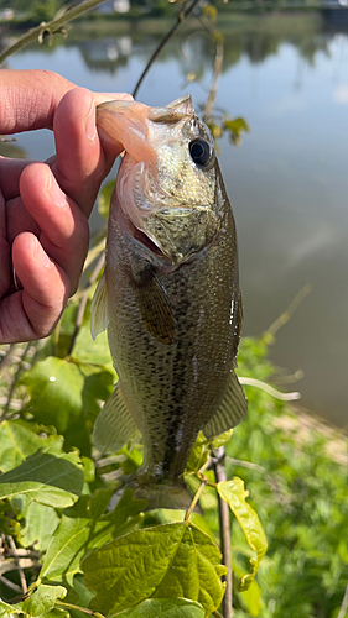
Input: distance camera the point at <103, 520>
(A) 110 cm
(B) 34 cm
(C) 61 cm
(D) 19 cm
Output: B
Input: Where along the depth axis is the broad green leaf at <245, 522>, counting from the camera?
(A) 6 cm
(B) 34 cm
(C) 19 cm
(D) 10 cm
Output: B
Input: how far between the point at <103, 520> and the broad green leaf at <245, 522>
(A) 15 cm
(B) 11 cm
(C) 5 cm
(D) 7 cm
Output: D
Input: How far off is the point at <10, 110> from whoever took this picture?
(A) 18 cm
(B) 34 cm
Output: B
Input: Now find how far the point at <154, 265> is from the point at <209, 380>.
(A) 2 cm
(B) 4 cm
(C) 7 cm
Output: C
